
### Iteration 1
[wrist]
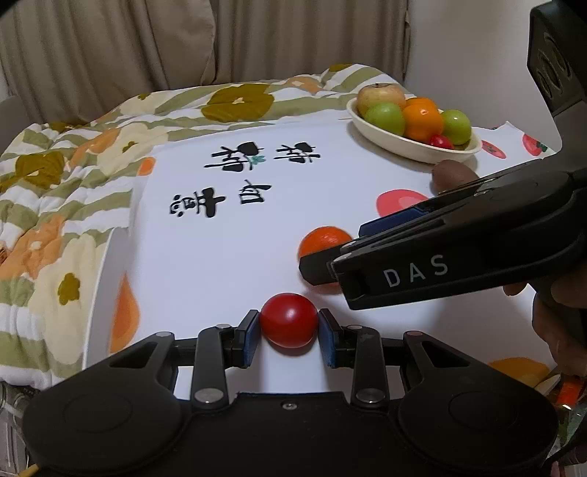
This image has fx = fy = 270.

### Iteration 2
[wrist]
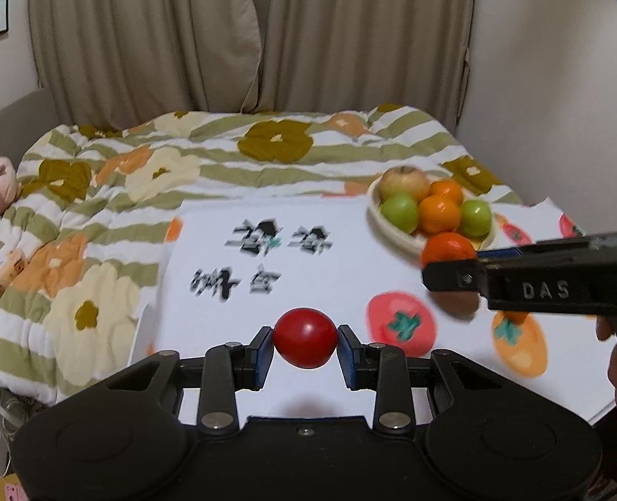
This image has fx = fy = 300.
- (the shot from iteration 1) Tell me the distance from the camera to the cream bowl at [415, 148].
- From the lens, the cream bowl at [415, 148] is about 265 mm away.
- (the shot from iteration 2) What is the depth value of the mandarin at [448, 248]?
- Along the camera's viewing axis, the mandarin at [448, 248] is 173 mm out.
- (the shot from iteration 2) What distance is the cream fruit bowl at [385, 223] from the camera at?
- Along the camera's viewing axis, the cream fruit bowl at [385, 223] is 359 mm out.
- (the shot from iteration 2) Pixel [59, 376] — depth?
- The camera's distance to pixel [59, 376] comes out to 417 mm.
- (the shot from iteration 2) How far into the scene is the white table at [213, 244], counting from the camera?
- The distance from the camera to the white table at [213, 244] is 368 mm.
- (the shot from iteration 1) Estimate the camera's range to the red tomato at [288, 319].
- The camera's distance to the red tomato at [288, 319] comes out to 134 mm.
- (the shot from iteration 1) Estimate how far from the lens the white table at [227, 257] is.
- The range from the camera to the white table at [227, 257] is 202 mm.
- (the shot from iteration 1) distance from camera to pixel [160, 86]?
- The distance from the camera to pixel [160, 86] is 1008 mm.
